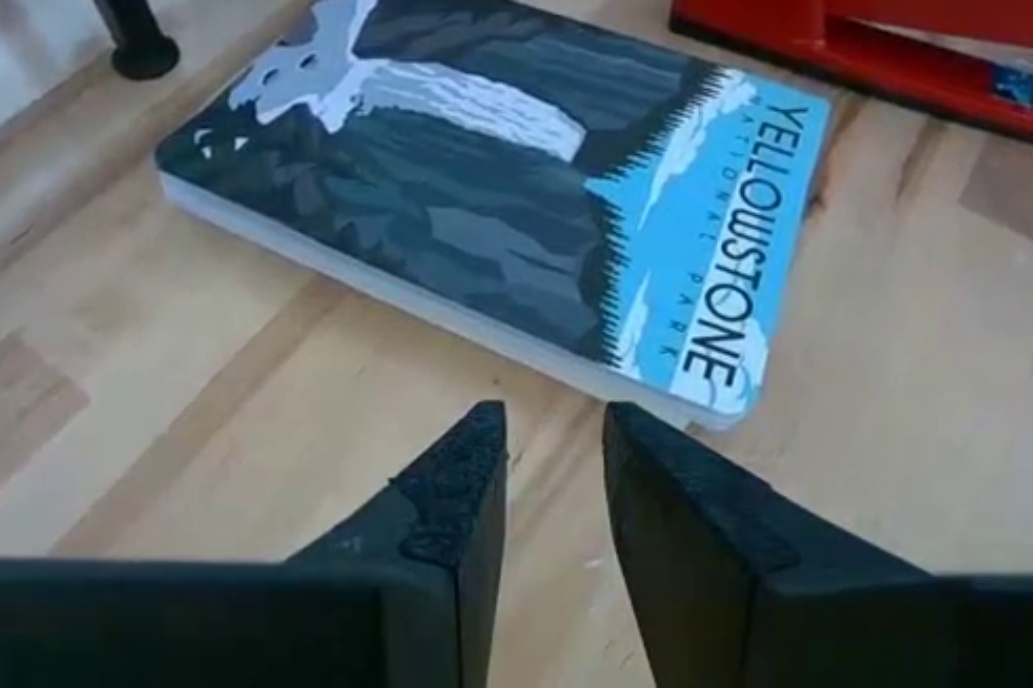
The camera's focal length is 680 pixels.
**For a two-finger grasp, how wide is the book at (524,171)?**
21.3 centimetres

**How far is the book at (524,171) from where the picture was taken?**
24.6 centimetres

